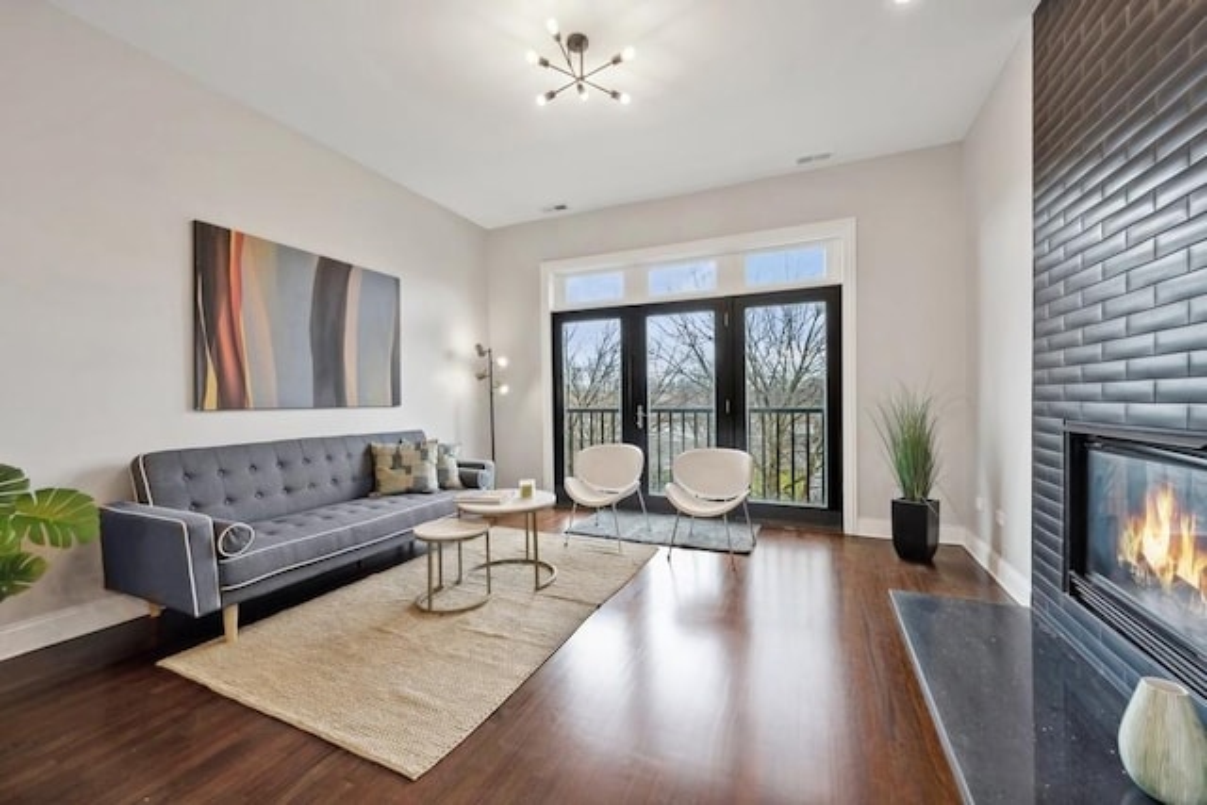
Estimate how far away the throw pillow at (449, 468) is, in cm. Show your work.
Opposite edges: (445, 442), (451, 489)
Actual span: about 37.7 cm
Span in pixels = sqrt((451 - 445)^2 + (489 - 442)^2) = 47 px
Focal length: about 500 px
Distance = focal length * actual span / span in pixels = 500 * 37.7 / 47 = 401.1 cm
